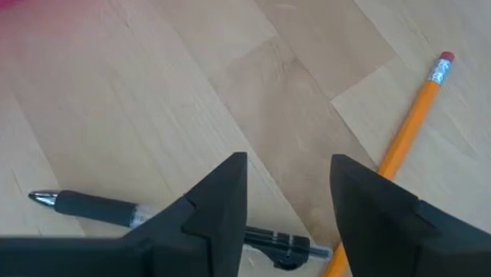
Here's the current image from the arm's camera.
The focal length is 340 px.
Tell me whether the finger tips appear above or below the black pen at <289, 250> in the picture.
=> above
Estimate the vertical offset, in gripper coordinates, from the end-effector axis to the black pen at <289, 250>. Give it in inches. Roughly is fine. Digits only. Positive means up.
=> -2
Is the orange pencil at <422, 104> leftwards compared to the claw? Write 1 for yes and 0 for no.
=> 0
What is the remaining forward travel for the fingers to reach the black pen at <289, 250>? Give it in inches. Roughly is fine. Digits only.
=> 1
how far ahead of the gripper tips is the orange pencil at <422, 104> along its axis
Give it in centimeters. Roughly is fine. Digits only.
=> 7
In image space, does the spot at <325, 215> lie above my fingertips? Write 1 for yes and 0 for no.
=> 0
